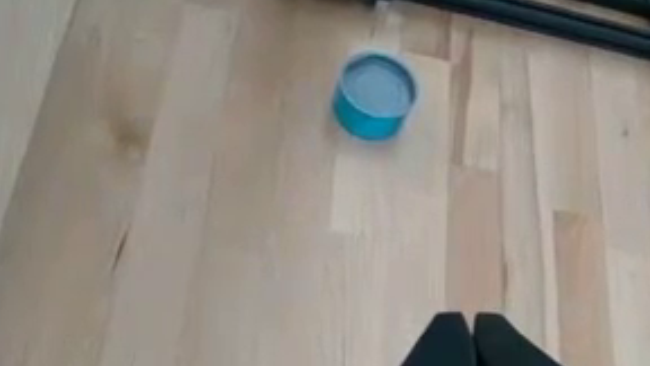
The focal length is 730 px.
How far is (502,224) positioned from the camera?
59.0 cm

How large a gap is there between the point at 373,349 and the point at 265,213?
13.0 cm

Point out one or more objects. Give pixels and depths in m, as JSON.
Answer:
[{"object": "table", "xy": [411, 247], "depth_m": 0.564}, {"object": "teal can", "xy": [375, 96], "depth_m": 0.591}]

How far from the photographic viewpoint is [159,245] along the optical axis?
0.527 m

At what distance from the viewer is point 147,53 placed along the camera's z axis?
0.602m

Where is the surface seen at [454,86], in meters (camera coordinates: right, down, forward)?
(0.118, -0.085, 0.648)

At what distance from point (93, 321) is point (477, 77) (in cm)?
38.7

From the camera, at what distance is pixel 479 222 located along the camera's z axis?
58.7 centimetres

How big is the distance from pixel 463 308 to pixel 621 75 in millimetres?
312

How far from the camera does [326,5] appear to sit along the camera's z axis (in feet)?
2.175

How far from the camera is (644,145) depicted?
0.661 m

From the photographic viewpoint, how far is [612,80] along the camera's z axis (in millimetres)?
691

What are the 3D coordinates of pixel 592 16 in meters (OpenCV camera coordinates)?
(0.268, -0.166, 0.714)

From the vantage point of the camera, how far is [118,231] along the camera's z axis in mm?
525

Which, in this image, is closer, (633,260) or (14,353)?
(14,353)

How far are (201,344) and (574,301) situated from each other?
29.5 cm

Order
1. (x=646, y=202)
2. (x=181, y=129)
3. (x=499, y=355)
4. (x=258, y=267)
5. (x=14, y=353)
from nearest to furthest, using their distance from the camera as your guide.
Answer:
1. (x=499, y=355)
2. (x=14, y=353)
3. (x=258, y=267)
4. (x=181, y=129)
5. (x=646, y=202)

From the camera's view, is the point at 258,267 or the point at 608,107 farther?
the point at 608,107
